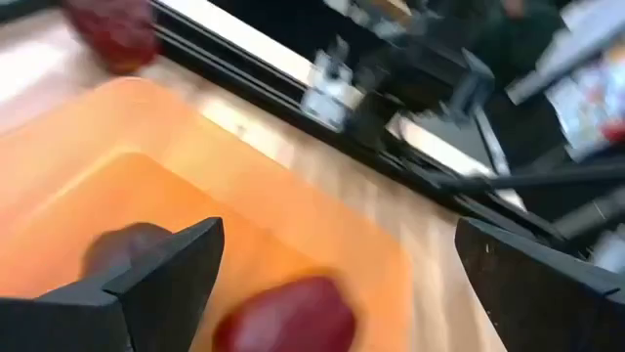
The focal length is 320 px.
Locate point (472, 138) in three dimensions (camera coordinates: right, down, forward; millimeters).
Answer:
(1438, -369, 2872)

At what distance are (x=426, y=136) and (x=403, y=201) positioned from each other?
0.631ft

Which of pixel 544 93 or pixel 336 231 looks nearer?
pixel 336 231

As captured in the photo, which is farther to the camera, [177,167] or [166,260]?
[177,167]

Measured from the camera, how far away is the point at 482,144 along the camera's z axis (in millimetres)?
3034

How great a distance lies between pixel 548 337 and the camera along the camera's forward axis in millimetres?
70

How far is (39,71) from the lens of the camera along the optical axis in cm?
26.8

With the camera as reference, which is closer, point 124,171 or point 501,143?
point 124,171

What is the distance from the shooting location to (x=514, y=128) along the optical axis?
2.95 m

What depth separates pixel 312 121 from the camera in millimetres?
389

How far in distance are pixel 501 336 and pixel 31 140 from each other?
30.5cm

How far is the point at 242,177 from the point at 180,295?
0.23 meters

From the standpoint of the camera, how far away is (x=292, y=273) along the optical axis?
0.27 m

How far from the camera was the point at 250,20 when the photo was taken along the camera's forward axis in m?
1.26

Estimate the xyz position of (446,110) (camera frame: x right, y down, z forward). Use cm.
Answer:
(14.6, -7.6, 34.7)

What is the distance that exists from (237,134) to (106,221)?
15.4 cm

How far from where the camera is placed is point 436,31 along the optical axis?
305mm

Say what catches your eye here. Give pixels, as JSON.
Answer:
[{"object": "beet", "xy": [283, 315]}]
